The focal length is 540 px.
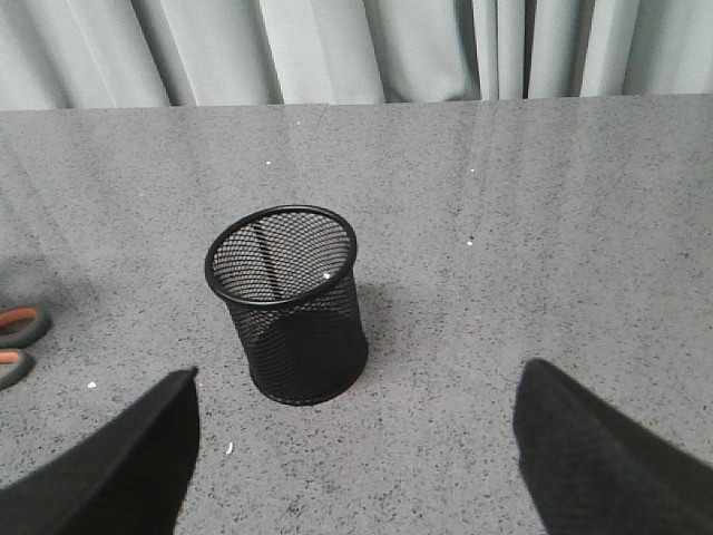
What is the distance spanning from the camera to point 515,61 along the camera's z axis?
0.64m

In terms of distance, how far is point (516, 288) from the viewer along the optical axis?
0.41 meters

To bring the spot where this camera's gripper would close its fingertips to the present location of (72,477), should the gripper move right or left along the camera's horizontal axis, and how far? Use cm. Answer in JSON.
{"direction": "left", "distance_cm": 3.9}

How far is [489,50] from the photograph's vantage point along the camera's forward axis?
631mm

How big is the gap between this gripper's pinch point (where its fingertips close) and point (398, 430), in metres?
0.22

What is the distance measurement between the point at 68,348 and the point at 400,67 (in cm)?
48.7

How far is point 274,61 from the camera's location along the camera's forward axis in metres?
0.67

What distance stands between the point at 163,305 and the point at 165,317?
0.01 meters

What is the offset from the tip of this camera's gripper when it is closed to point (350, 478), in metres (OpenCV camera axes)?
(-0.007, 0.093, 0.191)

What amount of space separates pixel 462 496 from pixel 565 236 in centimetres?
23.7

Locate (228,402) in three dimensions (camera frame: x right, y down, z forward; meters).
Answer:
(-0.086, 0.096, 0.356)

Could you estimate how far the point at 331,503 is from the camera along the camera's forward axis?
29.9 cm

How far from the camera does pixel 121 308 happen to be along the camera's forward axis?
436 mm

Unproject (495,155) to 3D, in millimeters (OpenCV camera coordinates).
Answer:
(135, -101, 551)

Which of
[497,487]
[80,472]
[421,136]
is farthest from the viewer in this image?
[421,136]

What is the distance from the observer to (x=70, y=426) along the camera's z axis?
0.35 metres

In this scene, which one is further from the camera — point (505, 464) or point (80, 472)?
point (505, 464)

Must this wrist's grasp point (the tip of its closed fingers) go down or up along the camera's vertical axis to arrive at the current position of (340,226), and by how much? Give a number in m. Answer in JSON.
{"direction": "up", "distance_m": 0.050}

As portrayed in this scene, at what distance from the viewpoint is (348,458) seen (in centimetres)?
31.8

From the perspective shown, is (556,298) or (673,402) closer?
(673,402)

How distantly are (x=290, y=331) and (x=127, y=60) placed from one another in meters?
0.53

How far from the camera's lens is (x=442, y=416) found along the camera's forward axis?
33.2cm

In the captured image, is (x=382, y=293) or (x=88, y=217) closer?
(x=382, y=293)

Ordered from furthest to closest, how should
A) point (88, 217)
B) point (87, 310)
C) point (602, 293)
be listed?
point (88, 217)
point (87, 310)
point (602, 293)

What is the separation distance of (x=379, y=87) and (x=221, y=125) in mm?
199

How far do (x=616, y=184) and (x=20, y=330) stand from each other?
20.10 inches

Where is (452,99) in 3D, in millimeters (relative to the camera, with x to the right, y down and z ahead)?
(117, -199, 696)
